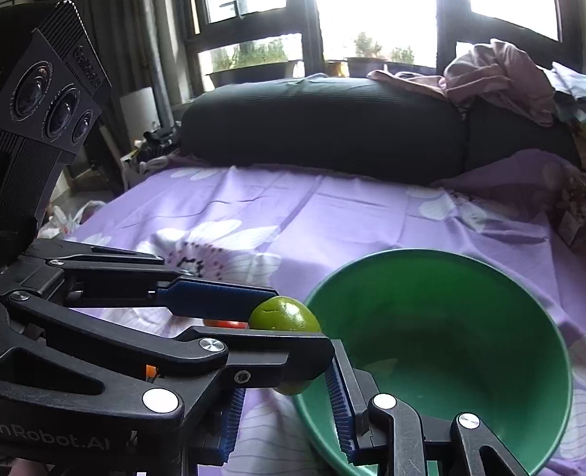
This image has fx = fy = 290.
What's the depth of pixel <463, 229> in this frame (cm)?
Roughly 35.4 cm from the viewpoint.
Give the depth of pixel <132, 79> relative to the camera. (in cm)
The depth is 114.3 cm.
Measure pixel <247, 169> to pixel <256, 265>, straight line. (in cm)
39.2 cm or so.
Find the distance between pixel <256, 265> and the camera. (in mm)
It's about 318 mm away.
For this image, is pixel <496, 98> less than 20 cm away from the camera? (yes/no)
No
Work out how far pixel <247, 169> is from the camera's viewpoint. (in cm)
Pixel <247, 169> sits about 65.5 cm away.
